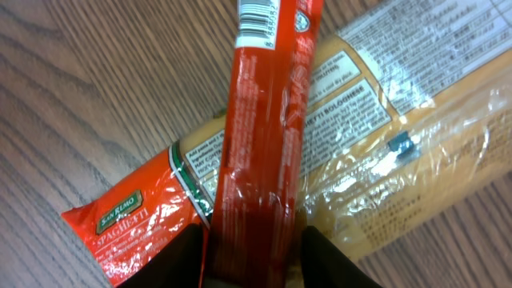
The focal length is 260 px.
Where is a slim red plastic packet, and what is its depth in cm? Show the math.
Pixel: (250, 240)
Opposite edges: (224, 136), (300, 145)
Apparent size = sqrt((300 - 224)^2 + (145 - 136)^2) = 77 px
Real size: about 2.6 cm
Depth = focal length * real size / apparent size = 260 * 2.6 / 77 = 8.8 cm
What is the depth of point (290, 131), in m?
0.087
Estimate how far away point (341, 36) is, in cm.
10.0
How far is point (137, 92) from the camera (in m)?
0.133
